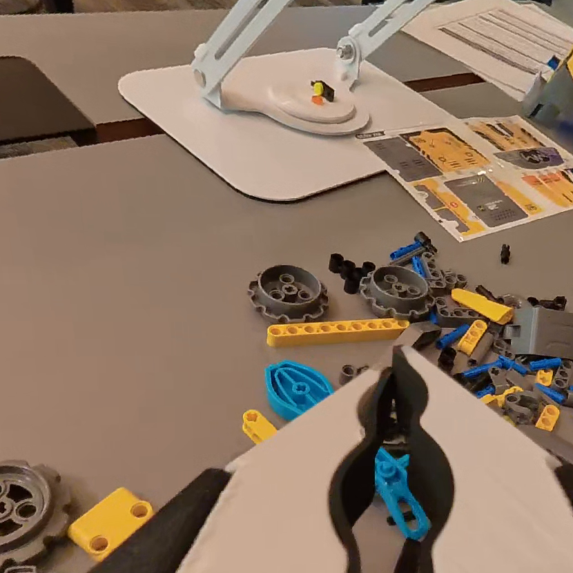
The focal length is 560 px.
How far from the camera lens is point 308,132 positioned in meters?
0.430

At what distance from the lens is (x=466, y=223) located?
1.223 feet

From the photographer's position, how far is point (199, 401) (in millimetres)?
240

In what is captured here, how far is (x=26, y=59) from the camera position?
1.497 ft

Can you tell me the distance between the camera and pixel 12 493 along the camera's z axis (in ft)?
0.631

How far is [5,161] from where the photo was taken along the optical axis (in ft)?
1.175
